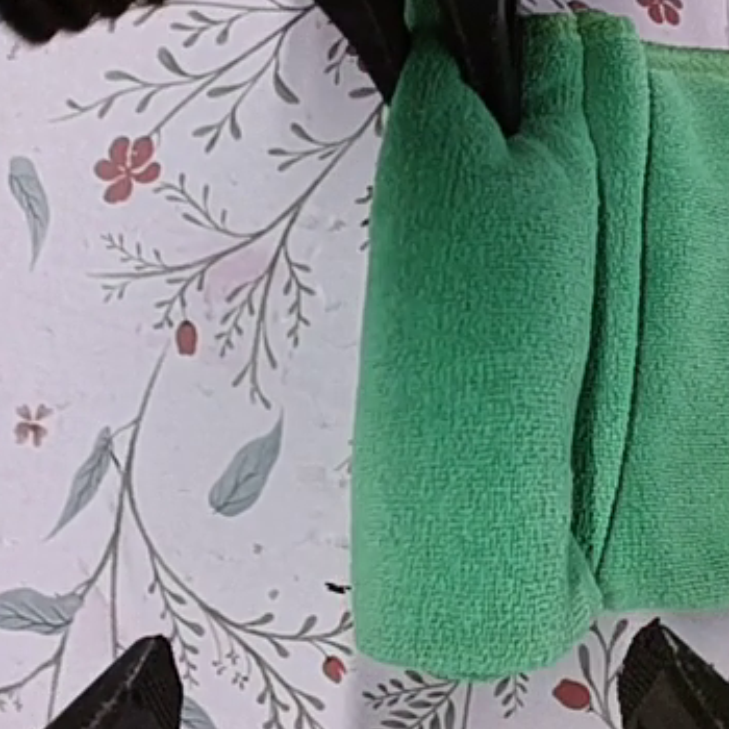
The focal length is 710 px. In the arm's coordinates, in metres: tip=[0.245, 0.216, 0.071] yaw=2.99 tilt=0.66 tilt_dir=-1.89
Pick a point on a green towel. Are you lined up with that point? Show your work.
Green towel: at (650, 386)
Going straight down, the gripper lands at: (387, 640)
Offset right in the image ≈ 0.063 m
Offset up in the image ≈ 0.045 m
Image right, in the arm's axes = (cos(yaw), sin(yaw)) = (cos(2.99), sin(2.99)) = (-0.989, 0.151)
Image up, in the arm's axes = (-sin(yaw), cos(yaw)) = (-0.151, -0.989)
Move = offset right · image right + offset up · image up = 0.063 · (-0.989, 0.151) + 0.045 · (-0.151, -0.989) = (-0.069, -0.035) m
Goal = tip + move = (0.245, 0.216) + (-0.069, -0.035) = (0.176, 0.181) m
Distance to move = √((-0.069)² + (-0.035)²) = 0.077 m
Lined up (within 0.02 m)? 0.077 ≥ 0.02, so no
